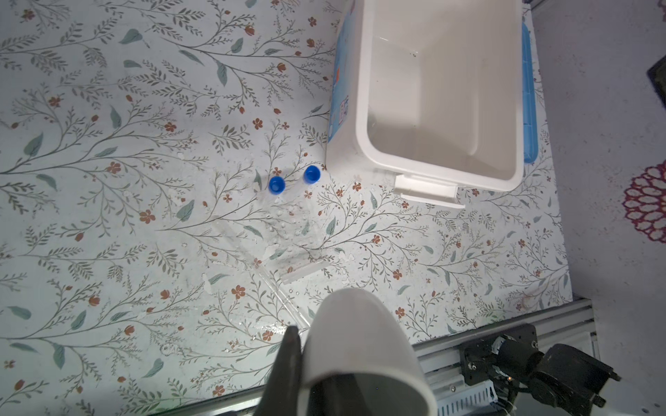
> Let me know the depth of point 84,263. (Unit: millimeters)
I'd estimate 304 mm.
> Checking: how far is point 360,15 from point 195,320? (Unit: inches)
Roughly 16.6 in.
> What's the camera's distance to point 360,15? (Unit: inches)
Its depth is about 10.2 in.
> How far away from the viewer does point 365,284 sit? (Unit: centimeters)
Roughly 40.9 cm from the viewpoint.
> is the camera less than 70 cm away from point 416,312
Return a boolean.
True
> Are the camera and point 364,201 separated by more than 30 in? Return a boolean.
False
